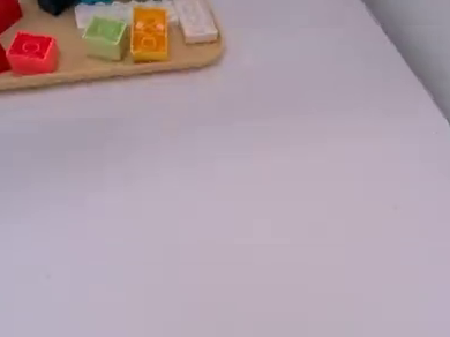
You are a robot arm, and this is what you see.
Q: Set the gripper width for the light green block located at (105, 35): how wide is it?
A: approx. 38 millimeters
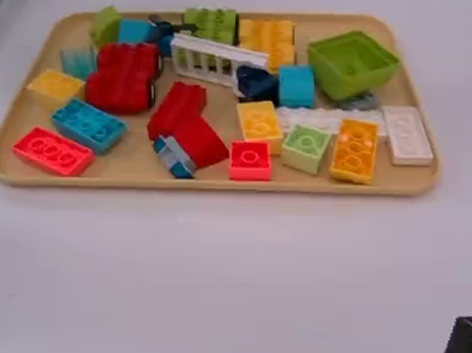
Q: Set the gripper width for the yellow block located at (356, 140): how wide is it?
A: approx. 32 millimeters
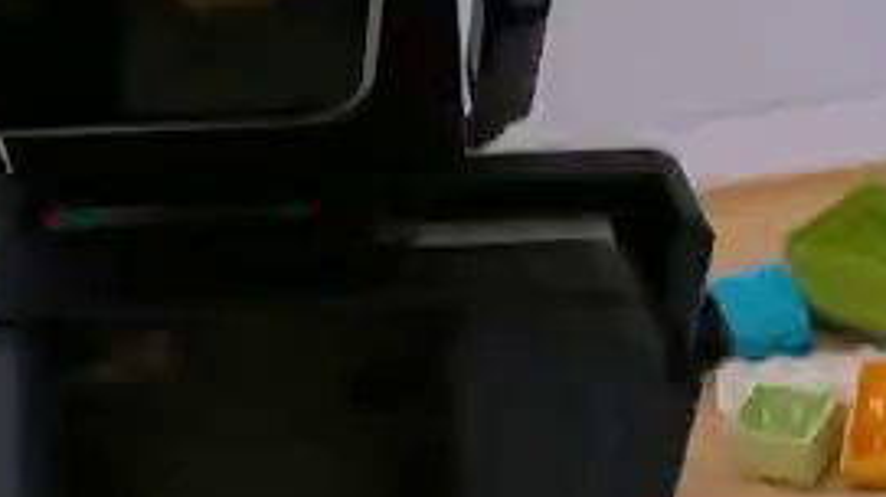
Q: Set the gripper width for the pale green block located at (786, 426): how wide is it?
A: approx. 37 millimeters
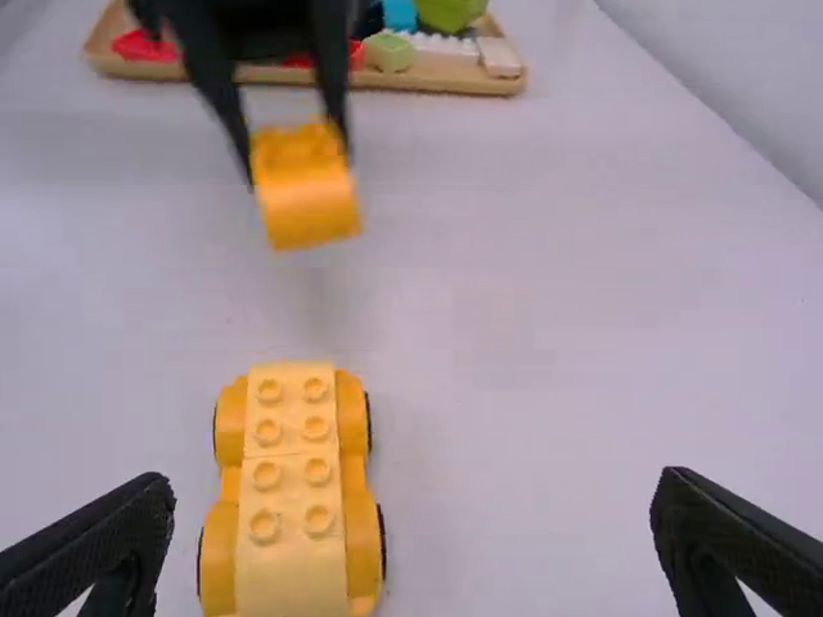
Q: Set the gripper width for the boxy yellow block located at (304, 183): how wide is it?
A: approx. 33 millimeters
